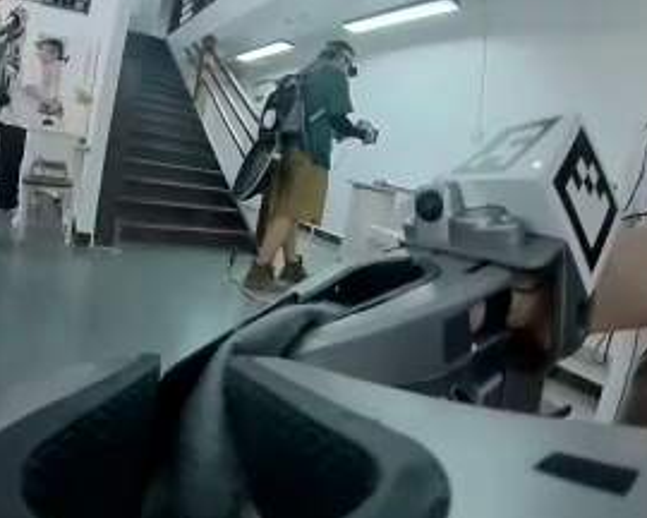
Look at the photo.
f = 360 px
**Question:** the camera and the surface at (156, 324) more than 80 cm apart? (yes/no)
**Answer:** yes

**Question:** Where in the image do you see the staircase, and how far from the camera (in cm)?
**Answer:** (159, 152), 311 cm

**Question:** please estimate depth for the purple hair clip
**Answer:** not in view

